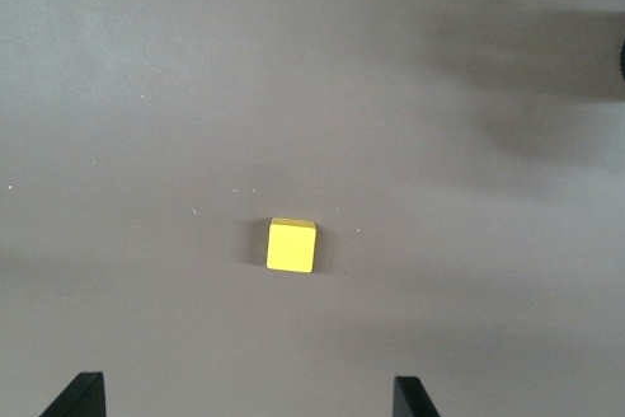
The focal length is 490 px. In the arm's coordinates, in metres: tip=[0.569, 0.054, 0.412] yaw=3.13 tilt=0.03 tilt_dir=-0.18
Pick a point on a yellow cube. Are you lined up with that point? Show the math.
Yellow cube: pixel (292, 238)
Going straight down, the gripper lands at: (281, 226)
Error right in the image ~ 0.011 m
Error up in the image ~ -0.014 m
Image right, in the arm's axes = (cos(yaw), sin(yaw)) = (cos(3.13), sin(3.13)) = (-1.000, 0.012)
Image up, in the arm's axes = (-sin(yaw), cos(yaw)) = (-0.012, -1.000)
Move = error right * image right + error up * image up = 0.011 * (-1.000, 0.012) + (-0.014) * (-0.012, -1.000) = (-0.011, 0.014) m
Target = tip + move = (0.569, 0.054) + (-0.011, 0.014) = (0.558, 0.068) m
Length of the move = sqrt((-0.011)**2 + 0.014**2) = 0.018 m
Lined up (within 0.02 m)? 0.018 < 0.02, so yes
